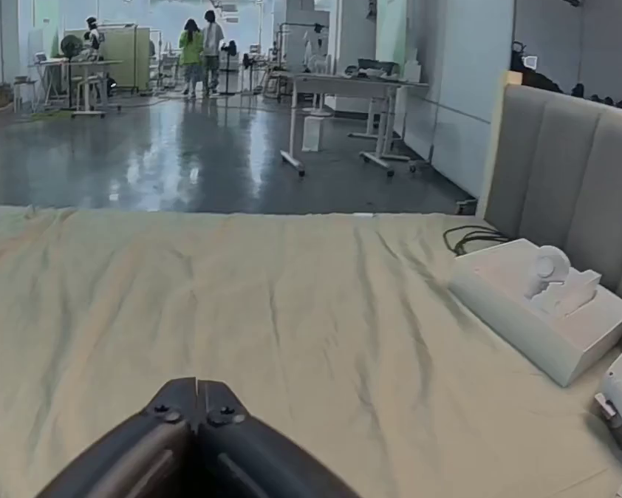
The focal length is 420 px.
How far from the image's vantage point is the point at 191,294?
64.0cm

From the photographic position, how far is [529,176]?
2.954ft

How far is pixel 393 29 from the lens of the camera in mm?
3768

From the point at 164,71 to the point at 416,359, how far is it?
6875mm

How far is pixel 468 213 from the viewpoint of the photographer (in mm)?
2699

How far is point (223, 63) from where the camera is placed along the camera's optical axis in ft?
20.395

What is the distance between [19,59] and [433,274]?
7.155 metres

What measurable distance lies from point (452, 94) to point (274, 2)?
4458 millimetres

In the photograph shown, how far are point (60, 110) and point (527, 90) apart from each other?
6.082m

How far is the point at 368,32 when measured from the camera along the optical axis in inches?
214.89

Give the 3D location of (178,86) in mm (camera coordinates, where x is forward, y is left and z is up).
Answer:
(6283, 2088, 2664)

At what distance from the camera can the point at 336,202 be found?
2678 millimetres

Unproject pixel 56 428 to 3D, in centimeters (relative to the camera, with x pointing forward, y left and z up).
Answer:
(35.8, 25.0, -19.7)

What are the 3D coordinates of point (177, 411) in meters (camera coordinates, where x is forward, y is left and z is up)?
(0.089, 0.029, -0.038)

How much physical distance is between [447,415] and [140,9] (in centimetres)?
739.8

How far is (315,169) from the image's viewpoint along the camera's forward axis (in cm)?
335.2

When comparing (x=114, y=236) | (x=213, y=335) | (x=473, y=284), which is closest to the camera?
(x=213, y=335)

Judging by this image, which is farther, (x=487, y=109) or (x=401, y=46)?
(x=401, y=46)

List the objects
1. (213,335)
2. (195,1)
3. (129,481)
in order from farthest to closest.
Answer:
(195,1) > (213,335) > (129,481)

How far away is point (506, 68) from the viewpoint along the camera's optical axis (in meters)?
2.387

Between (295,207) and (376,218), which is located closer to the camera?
(376,218)

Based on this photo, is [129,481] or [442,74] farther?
[442,74]

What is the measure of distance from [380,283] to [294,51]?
6.525 m
